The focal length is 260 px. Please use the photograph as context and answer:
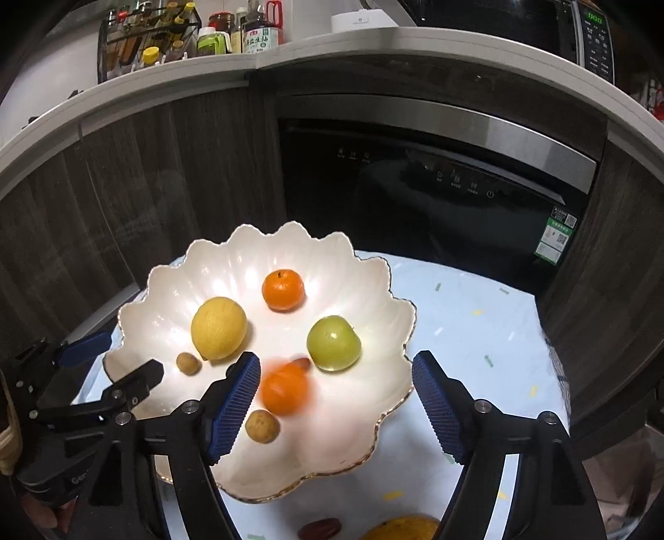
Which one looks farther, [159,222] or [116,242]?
[159,222]

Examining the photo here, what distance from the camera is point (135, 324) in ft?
0.665

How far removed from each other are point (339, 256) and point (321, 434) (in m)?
0.179

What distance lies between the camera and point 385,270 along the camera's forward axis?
0.778 feet

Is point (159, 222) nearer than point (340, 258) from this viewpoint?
No

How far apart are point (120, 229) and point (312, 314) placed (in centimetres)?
39.4

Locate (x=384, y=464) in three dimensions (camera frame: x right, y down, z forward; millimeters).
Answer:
(39, 142, 166)

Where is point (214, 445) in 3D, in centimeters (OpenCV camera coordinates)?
(-3.7, 4.9, 6.1)

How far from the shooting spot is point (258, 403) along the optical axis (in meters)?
0.201

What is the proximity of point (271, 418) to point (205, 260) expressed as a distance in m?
0.196

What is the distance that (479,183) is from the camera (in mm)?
307

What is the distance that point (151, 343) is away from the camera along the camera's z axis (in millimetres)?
211

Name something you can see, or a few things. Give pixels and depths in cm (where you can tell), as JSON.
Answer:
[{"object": "white scalloped bowl", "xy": [174, 273], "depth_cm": 25.3}, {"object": "lemon", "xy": [218, 327], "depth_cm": 20.6}, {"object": "dark date", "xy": [302, 362]}, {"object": "pale patterned tablecloth", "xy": [477, 324], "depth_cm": 26.6}, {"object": "red date", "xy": [319, 528]}, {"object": "mango", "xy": [402, 528]}]

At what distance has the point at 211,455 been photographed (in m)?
0.058

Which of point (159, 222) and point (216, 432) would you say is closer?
point (216, 432)

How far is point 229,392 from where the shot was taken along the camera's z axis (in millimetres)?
82

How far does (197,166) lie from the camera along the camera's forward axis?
1.359 ft

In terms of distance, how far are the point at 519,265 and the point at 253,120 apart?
1.946 feet
